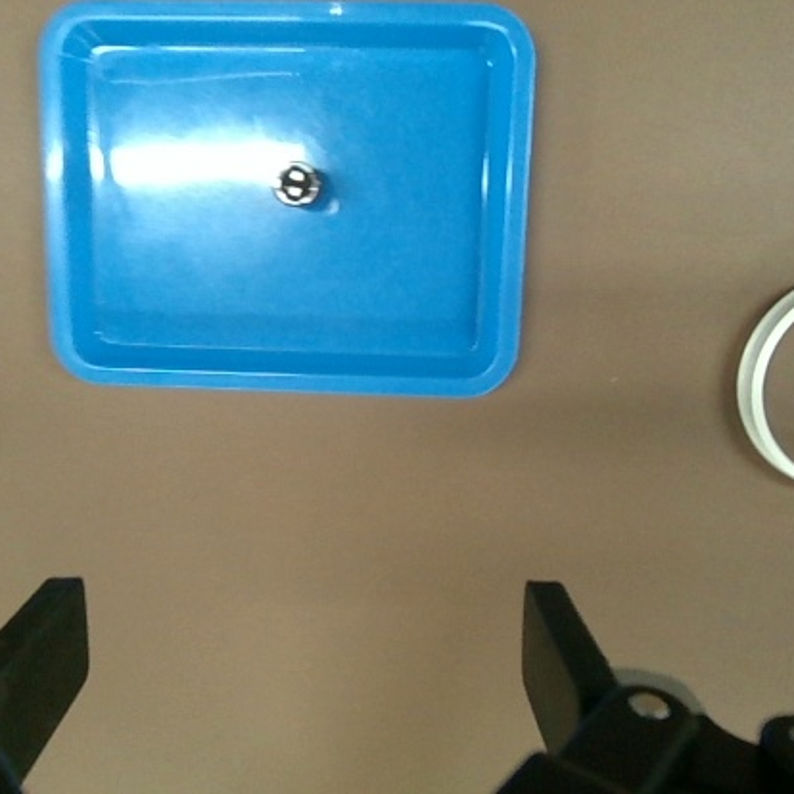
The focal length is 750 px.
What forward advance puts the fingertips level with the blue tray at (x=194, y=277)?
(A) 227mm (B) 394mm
B
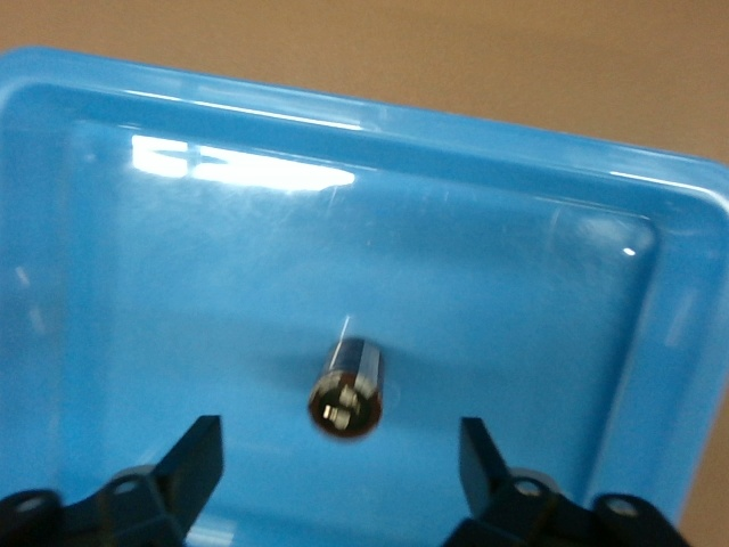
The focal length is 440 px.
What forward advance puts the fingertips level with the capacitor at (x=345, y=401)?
8mm
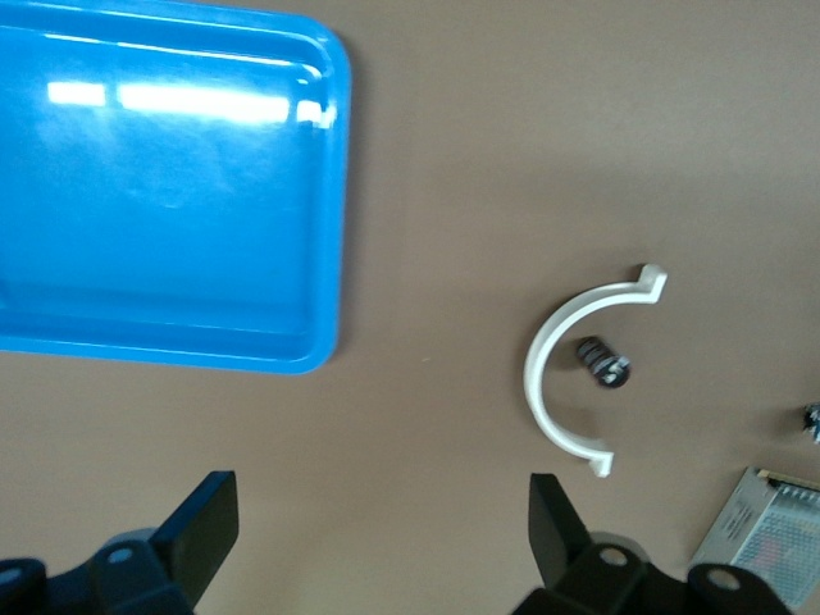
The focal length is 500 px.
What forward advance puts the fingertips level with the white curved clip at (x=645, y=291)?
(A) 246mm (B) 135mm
A
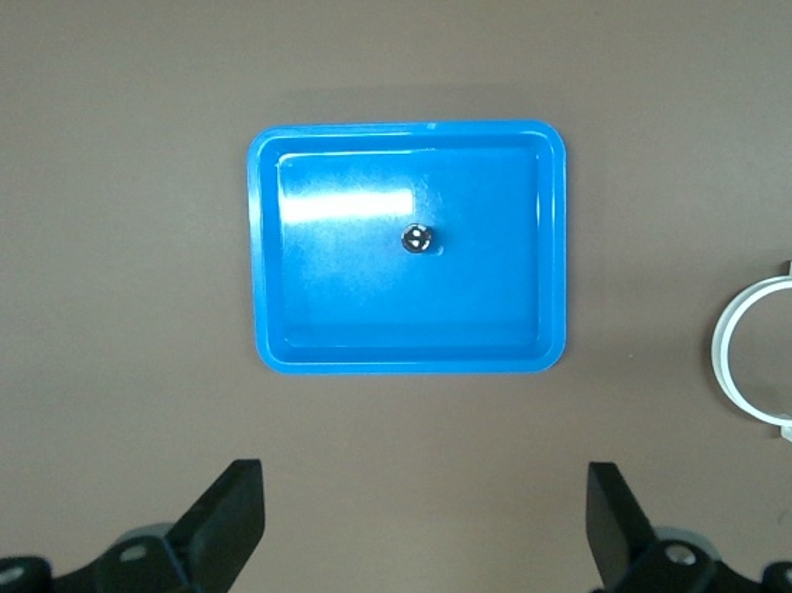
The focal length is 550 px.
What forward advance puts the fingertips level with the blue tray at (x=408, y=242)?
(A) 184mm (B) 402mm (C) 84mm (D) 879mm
B
